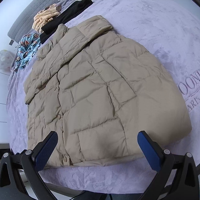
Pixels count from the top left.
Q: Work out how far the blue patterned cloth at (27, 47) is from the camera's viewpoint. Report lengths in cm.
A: 63.1 cm
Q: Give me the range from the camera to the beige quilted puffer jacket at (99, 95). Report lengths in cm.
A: 19.8 cm
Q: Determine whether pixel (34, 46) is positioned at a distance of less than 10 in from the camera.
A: No
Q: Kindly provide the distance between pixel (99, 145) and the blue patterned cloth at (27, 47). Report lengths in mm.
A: 1051 mm
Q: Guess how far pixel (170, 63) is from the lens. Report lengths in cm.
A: 15.8 cm
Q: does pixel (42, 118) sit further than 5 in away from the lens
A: Yes
